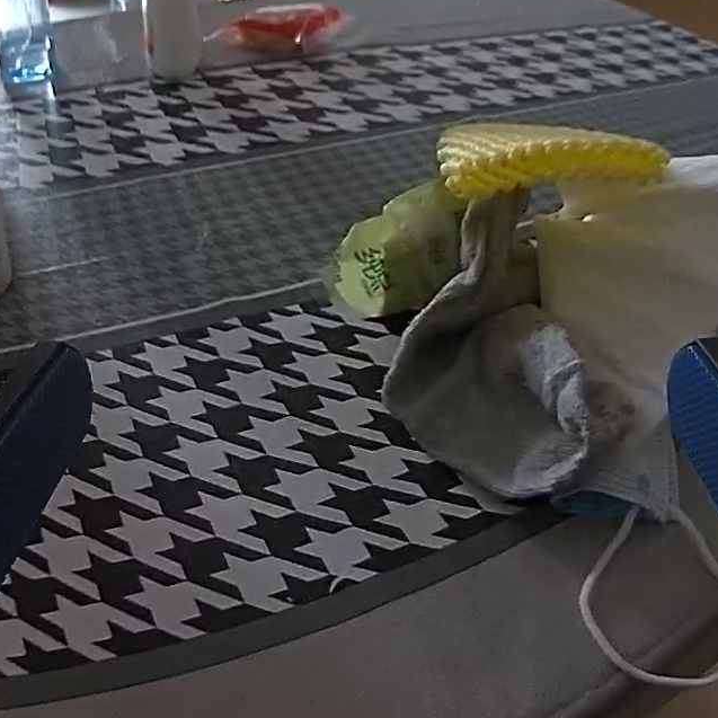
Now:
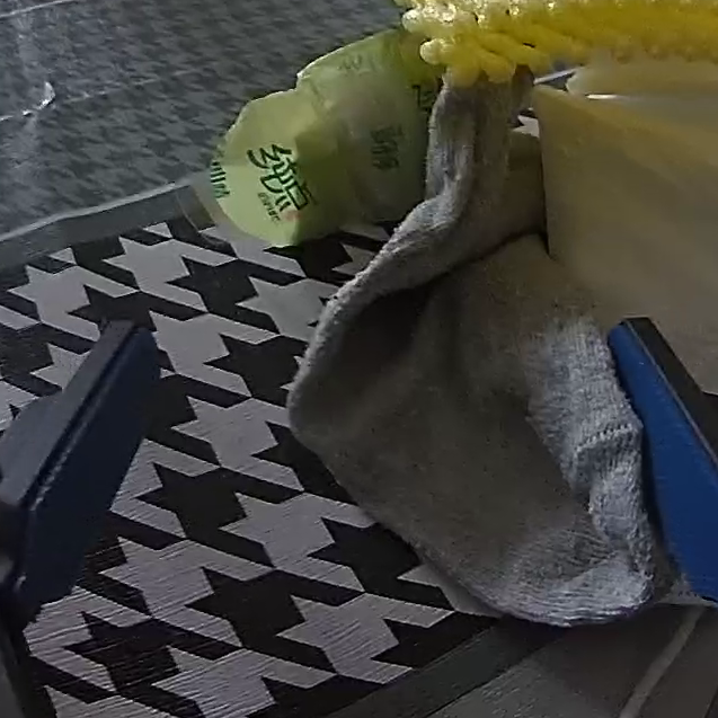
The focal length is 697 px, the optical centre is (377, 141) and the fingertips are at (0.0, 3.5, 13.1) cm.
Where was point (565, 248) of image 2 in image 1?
[548, 302]
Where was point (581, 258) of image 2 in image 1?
[557, 305]
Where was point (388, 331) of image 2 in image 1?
[442, 356]
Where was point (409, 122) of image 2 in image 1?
[451, 234]
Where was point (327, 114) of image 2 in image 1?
[402, 230]
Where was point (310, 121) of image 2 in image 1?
[392, 234]
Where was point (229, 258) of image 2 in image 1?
[340, 324]
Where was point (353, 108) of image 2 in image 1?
[418, 226]
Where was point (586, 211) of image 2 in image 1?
[560, 278]
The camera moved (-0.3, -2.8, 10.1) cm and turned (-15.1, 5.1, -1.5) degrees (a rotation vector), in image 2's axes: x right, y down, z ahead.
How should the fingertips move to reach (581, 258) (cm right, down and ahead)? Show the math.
Match in image 1: (557, 305)
Lens distortion: too large to triangulate
Estimated depth ≈ 14.3 cm
Right of the camera ≈ 4.3 cm
Down from the camera ≈ 2.5 cm
Offset = (right, down, depth) - fingertips = (4.3, 2.5, 14.3) - (0.0, 3.5, 13.1) = (4.3, -1.0, 1.2) cm
Between the fingers? maybe
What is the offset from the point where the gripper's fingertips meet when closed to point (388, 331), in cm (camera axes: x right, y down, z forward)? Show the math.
Match in image 1: (442, 356)
Lens distortion: small
Without the rotation = (442, 356) rotated by (15.1, -5.1, 1.5) degrees = (375, 166)
Shift in y = 166 - 331 = -165 px
Pixels from centre = 166 - 141 = 25 px
Depth = (focal length * move down - pixels from centre * move ahead) / shift = (697 * (-2.8) - 25 * 10.1) / (-165) = (-1951.6 - 252.5) / (-165) = -2204.1 / (-165) = 13.4 cm
Right of the camera = (x - centre x) * depth / focal length = (388 - 377) * 13.4 / 697 = 0.2 cm
Down from the camera = (y - centre y) * depth / focal length = (331 - 141) * 13.4 / 697 = 3.7 cm
Offset = (right, down, depth) - fingertips = (0.2, 3.7, 13.4) - (0.0, 3.5, 13.1) = (0.2, 0.2, 0.3) cm
Between the fingers? yes
